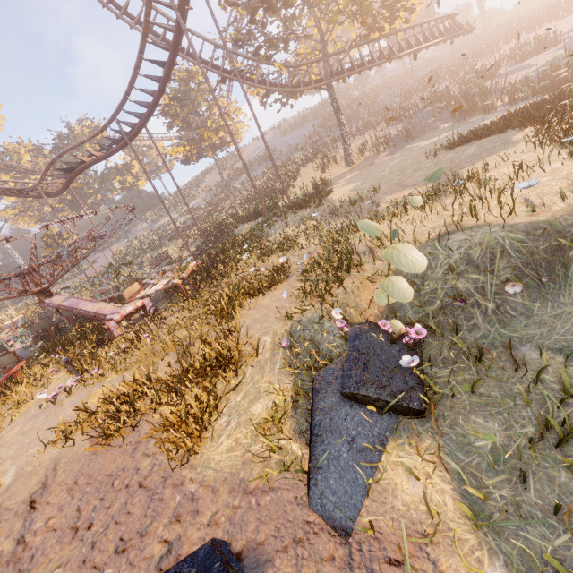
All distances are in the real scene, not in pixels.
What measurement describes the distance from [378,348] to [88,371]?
731 centimetres

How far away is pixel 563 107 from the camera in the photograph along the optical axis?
915cm

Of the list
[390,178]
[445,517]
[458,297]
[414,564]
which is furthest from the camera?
[390,178]

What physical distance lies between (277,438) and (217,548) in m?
1.19

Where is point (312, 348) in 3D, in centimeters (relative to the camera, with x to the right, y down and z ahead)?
(42, 99, 458)

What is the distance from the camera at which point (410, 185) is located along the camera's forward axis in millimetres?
10656

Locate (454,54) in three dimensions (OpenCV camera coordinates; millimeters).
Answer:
(28839, -39913, 49219)

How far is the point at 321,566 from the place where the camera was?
223 cm

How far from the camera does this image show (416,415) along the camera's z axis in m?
3.03

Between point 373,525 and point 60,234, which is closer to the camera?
point 373,525

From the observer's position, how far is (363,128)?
33.5 metres

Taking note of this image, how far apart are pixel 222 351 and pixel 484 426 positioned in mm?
4012

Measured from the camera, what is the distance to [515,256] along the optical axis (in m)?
3.65

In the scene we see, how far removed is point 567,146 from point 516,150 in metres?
2.71

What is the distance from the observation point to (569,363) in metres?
2.90

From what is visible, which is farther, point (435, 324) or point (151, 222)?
point (151, 222)

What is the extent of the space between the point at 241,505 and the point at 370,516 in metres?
1.33

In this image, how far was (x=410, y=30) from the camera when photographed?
42469 mm

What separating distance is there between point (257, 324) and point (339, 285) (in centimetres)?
204

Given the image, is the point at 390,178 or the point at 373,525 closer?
the point at 373,525

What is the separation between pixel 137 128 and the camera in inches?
704

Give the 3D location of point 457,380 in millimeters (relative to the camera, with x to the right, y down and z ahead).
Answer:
(1915, 1050, 3217)

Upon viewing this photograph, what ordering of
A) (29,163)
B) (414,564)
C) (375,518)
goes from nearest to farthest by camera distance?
(414,564) → (375,518) → (29,163)
